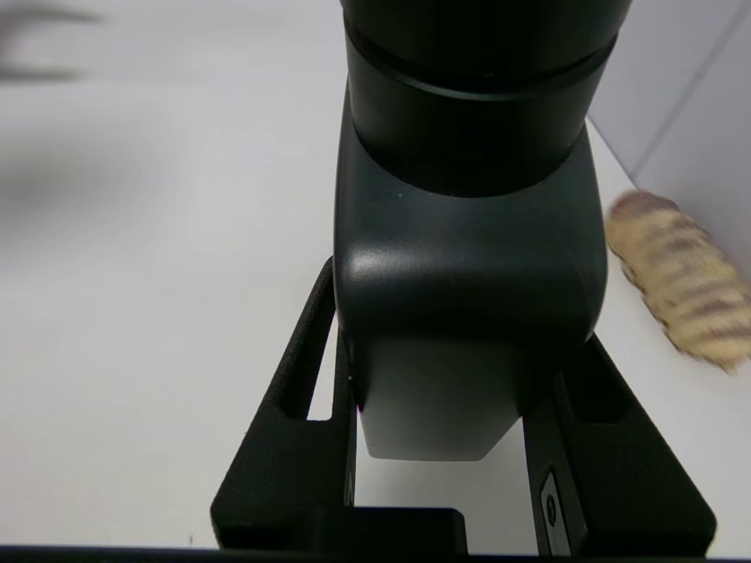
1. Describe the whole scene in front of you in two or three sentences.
My black gripper fills the middle of the view above a plain white surface. On the right, next to a pale wall or panel, lies a tan, oblong object with brown stripes, which looks like a bread roll or a soft toy. A blurry grey shape shows at the upper left edge.
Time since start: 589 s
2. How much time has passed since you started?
589 seconds have passed since I started.
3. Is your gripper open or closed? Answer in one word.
Open
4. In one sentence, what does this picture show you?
It shows my black gripper over a white surface, with a tan, brown-striped oblong object lying off to the right.
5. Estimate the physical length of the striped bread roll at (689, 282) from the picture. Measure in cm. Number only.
16.2
